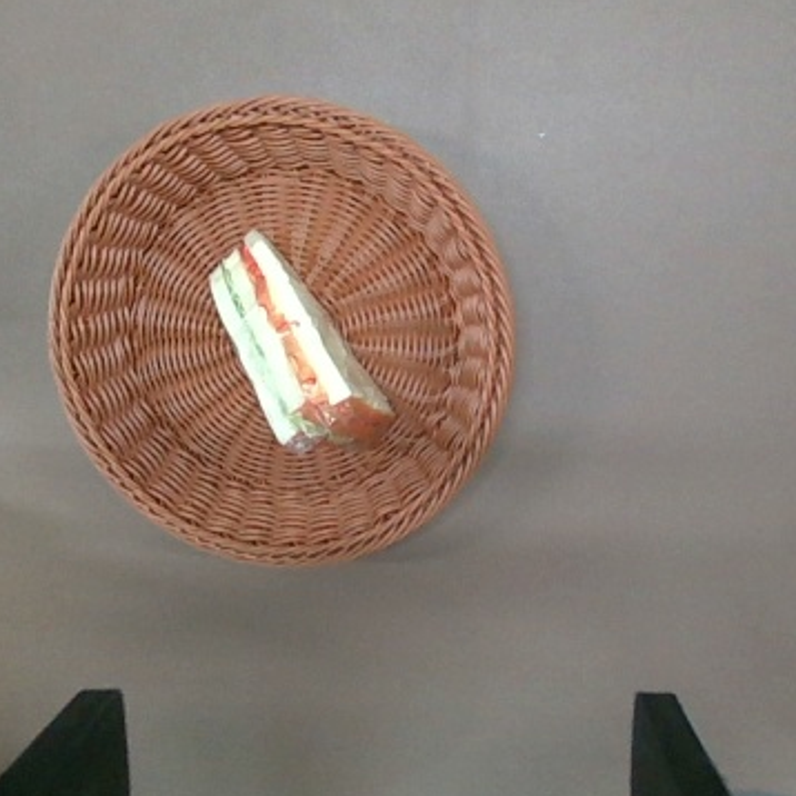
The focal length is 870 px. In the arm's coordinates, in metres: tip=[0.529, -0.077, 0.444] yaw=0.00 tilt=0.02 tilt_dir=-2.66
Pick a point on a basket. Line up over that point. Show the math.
Basket: pixel (363, 212)
Spot straight below the gripper: (442, 396)
Gap right in the image ≈ -0.050 m
Gap up in the image ≈ 0.122 m
Image right, in the arm's axes = (cos(yaw), sin(yaw)) = (cos(0.00), sin(0.00)) = (1.000, 0.000)
Image up, in the arm's axes = (-sin(yaw), cos(yaw)) = (0.000, 1.000)
Move = gap right × image right + gap up × image up = -0.050 × (1.000, 0.000) + 0.122 × (0.000, 1.000) = (-0.050, 0.122) m
Goal = tip + move = (0.529, -0.077) + (-0.050, 0.122) = (0.479, 0.045) m
Length of the move = √((-0.050)² + 0.122²) = 0.132 m
Already lined up (within 0.02 m)? 0.132 ≥ 0.02, so no
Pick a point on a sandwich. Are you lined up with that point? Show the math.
Sandwich: pixel (314, 385)
Spot straight below the gripper: (442, 396)
Gap right in the image ≈ -0.068 m
Gap up in the image ≈ 0.021 m
Image right, in the arm's axes = (cos(yaw), sin(yaw)) = (cos(0.00), sin(0.00)) = (1.000, 0.000)
Image up, in the arm's axes = (-sin(yaw), cos(yaw)) = (0.000, 1.000)
Move = gap right × image right + gap up × image up = -0.068 × (1.000, 0.000) + 0.021 × (0.000, 1.000) = (-0.068, 0.021) m
Goal = tip + move = (0.529, -0.077) + (-0.068, 0.021) = (0.461, -0.056) m
Length of the move = √((-0.068)² + 0.021²) = 0.071 m
Lined up (within 0.02 m)? 0.071 ≥ 0.02, so no
